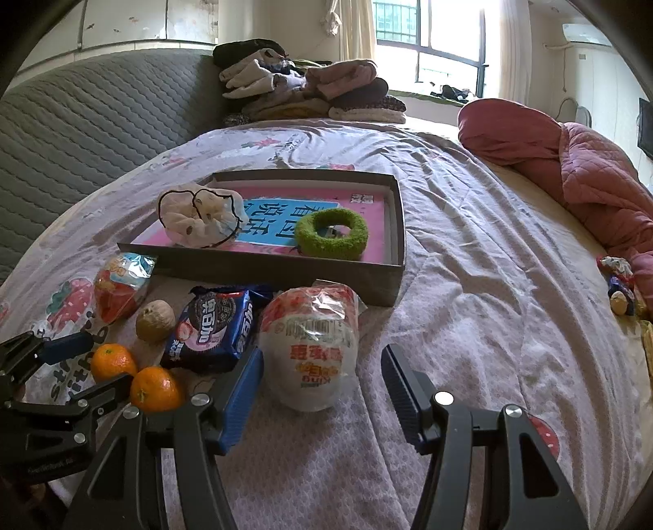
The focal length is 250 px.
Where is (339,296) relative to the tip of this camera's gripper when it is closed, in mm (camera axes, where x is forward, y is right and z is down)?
(7, 7, -31)

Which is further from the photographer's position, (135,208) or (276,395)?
(135,208)

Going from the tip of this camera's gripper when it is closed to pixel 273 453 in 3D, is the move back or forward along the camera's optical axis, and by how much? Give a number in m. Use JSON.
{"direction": "back", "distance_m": 0.019}

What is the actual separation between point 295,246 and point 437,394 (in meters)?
0.194

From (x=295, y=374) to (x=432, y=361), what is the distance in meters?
0.090

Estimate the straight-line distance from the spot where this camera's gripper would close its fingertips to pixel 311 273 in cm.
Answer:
7.0

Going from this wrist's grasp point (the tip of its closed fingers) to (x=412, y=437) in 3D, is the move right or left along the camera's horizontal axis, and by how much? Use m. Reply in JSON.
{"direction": "right", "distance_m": 0.028}

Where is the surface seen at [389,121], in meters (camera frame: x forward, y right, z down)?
(1.004, 0.320, -0.802)

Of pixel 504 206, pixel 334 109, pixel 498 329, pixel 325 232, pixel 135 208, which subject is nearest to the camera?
pixel 498 329

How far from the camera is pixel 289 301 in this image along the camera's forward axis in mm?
126

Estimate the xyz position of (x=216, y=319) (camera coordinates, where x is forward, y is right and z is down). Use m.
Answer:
(0.147, -0.068, 0.022)

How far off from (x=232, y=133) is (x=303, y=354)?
0.916 meters

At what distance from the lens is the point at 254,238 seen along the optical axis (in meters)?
0.254

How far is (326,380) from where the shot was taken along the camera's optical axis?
0.362 feet

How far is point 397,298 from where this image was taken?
19.2cm

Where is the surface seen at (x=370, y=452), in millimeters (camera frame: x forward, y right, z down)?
(108, 24, 87)

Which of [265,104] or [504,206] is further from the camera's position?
[265,104]

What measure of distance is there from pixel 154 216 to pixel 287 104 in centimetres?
117.2

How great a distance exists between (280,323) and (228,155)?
1.881 feet

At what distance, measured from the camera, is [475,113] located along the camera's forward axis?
0.576m

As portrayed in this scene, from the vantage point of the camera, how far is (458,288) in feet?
0.658

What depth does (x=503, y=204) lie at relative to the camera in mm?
327

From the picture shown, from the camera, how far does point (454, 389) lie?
0.419ft

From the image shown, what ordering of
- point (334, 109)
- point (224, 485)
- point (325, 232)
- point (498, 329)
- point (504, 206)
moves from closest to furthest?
point (224, 485) < point (498, 329) < point (325, 232) < point (504, 206) < point (334, 109)

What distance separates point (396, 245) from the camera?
0.729 ft

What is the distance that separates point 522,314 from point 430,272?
0.097 m
